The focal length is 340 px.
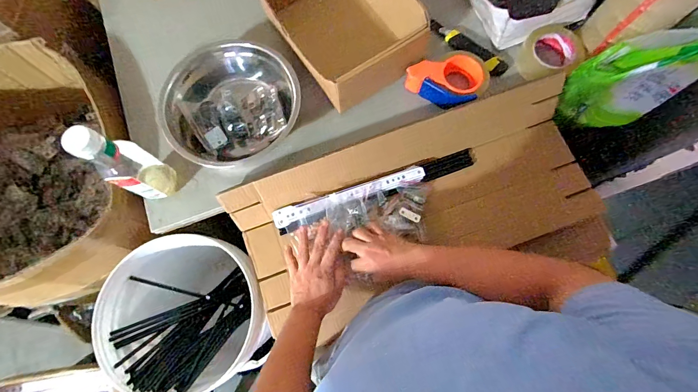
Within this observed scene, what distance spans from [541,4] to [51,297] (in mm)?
1091

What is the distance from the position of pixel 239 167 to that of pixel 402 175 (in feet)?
1.016

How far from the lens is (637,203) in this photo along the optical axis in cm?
66.9

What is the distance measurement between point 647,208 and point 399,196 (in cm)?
48.6

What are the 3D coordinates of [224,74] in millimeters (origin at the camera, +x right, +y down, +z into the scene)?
(-244, -237, 660)

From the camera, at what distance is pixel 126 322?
0.680m

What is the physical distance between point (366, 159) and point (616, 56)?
19.15 inches

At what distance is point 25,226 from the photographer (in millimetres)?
817

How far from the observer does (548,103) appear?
69.8cm

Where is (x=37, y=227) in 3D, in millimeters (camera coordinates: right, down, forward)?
(-768, 77, 833)

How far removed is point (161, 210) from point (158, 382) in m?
0.322

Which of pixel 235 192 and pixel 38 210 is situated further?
pixel 38 210

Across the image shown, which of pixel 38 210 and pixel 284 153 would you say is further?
pixel 38 210

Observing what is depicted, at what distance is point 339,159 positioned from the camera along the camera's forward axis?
2.170 ft

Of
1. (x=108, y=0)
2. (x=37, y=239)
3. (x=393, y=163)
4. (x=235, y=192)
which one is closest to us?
(x=235, y=192)

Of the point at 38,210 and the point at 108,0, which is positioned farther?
the point at 38,210

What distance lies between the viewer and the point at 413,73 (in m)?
0.648

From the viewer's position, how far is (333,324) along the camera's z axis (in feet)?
2.100

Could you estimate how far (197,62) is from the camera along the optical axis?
0.628 m

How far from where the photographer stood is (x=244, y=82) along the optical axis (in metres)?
0.668

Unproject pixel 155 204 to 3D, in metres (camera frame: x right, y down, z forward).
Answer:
(-0.364, 0.015, 0.635)

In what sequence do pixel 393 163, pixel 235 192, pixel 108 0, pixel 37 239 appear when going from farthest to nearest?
pixel 37 239
pixel 108 0
pixel 393 163
pixel 235 192

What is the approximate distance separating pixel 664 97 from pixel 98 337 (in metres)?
1.175
